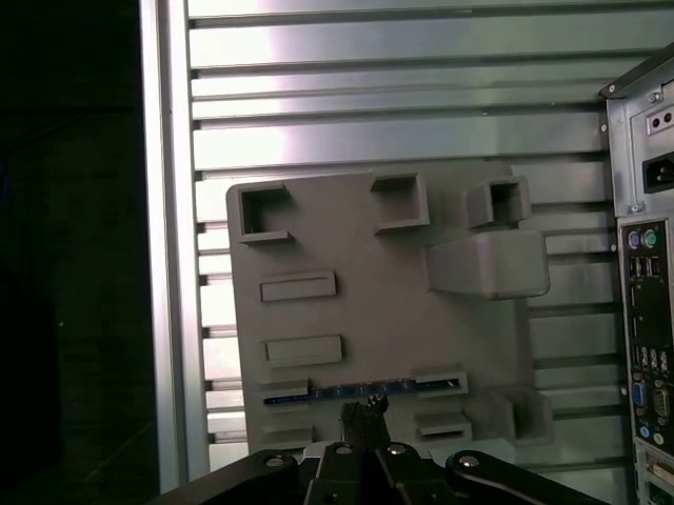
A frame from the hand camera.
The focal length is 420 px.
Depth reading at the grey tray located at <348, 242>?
31.0cm
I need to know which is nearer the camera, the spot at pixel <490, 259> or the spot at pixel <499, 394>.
The spot at pixel <490, 259>
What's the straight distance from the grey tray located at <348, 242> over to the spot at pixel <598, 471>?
26.1cm
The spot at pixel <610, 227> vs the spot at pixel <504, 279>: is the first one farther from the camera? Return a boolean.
True
